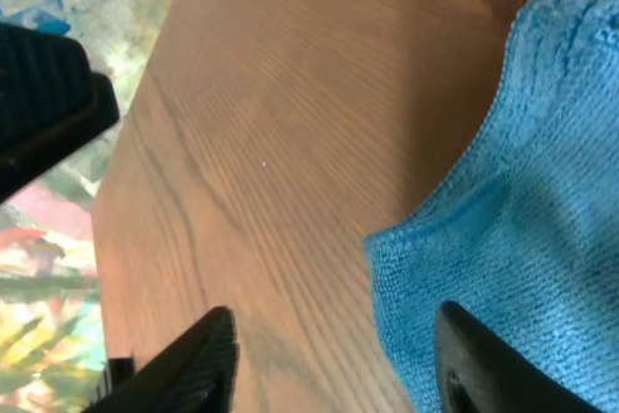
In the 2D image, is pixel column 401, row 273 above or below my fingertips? Above
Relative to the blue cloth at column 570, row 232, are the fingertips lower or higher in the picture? Lower
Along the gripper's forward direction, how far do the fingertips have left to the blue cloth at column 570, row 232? 3.5cm
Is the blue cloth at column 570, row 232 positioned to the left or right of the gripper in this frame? Right
